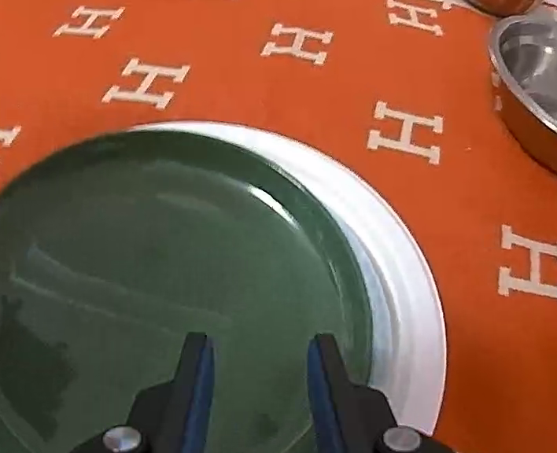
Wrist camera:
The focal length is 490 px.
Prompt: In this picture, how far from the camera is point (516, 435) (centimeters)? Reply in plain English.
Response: From the viewpoint of this photo, point (516, 435) is 18.8 cm away.

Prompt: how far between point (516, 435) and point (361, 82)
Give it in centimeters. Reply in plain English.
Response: The distance from point (516, 435) to point (361, 82) is 23.8 cm.

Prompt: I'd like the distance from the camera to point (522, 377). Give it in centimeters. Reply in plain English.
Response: Relative to the camera, point (522, 377) sits at a depth of 20.4 cm.

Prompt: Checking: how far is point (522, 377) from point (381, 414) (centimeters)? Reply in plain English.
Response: Point (522, 377) and point (381, 414) sit about 15.8 cm from each other.

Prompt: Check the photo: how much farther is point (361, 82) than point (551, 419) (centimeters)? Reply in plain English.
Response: Compared with point (551, 419), point (361, 82) is farther from the lens by 12.3 cm.

